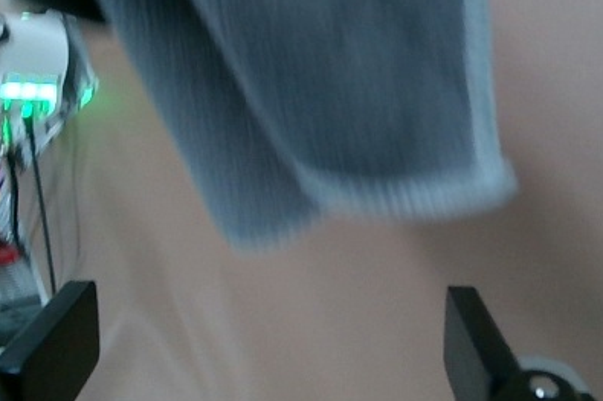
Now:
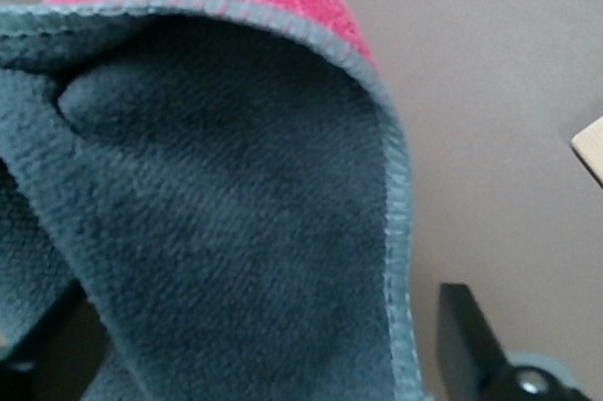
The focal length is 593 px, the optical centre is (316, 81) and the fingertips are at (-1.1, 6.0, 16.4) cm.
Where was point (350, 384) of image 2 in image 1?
[432, 144]
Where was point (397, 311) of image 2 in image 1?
[477, 87]
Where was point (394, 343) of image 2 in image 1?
[475, 114]
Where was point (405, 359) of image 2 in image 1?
[484, 128]
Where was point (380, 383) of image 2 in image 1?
[461, 146]
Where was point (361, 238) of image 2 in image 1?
[443, 15]
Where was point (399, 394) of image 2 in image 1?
[477, 155]
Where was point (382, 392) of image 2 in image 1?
[462, 153]
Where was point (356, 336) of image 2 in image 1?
[438, 105]
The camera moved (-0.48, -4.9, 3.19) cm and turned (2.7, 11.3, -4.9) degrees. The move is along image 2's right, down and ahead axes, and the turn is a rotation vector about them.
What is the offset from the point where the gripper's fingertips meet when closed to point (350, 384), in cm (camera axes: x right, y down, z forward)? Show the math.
Same point in image 1: (432, 144)
Lens distortion: small
With the camera's turn undone = (432, 144) rotated by (-2.7, -11.3, 4.9) degrees = (307, 176)
Disparity in y = 176 − 384 = -208 px
Pixels from centre = 176 − 81 = 95 px
Depth = (focal length × move down − pixels from centre × move ahead) ÷ disparity = (593 × (-4.9) − 95 × 3.19) ÷ (-208) = (-2905.7 − 303.05) ÷ (-208) = -3208.75 ÷ (-208) = 15.4 cm
Right of the camera = (x − centre x) × depth ÷ focal length = (350 − 316) × 15.4 ÷ 593 = 0.9 cm
Down from the camera = (y − centre y) × depth ÷ focal length = (384 − 81) × 15.4 ÷ 593 = 7.9 cm
Offset = (right, down, depth) − fingertips = (0.9, 7.9, 15.4) − (-1.1, 6.0, 16.4) = (2.0, 1.9, -1.0) cm
If I closed now, would that point be between the fingertips? no
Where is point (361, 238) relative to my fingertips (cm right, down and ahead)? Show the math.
Same point in image 1: (443, 15)
Lens distortion: small
With the camera's turn undone = (443, 15) rotated by (-2.7, -11.3, 4.9) degrees = (328, 50)
Disparity in y = 50 − 238 = -188 px
Pixels from centre = 50 − 81 = -31 px
Depth = (focal length × move down − pixels from centre × move ahead) ÷ disparity = (593 × (-4.9) − (-31) × 3.19) ÷ (-188) = (-2905.7 − (-98.89)) ÷ (-188) = -2806.81 ÷ (-188) = 14.9 cm
Right of the camera = (x − centre x) × depth ÷ focal length = (361 − 316) × 14.9 ÷ 593 = 1.1 cm
Down from the camera = (y − centre y) × depth ÷ focal length = (238 − 81) × 14.9 ÷ 593 = 3.9 cm
Offset = (right, down, depth) − fingertips = (1.1, 3.9, 14.9) − (-1.1, 6.0, 16.4) = (2.2, -2.1, -1.5) cm
If I closed now, would that point be between the fingertips? no
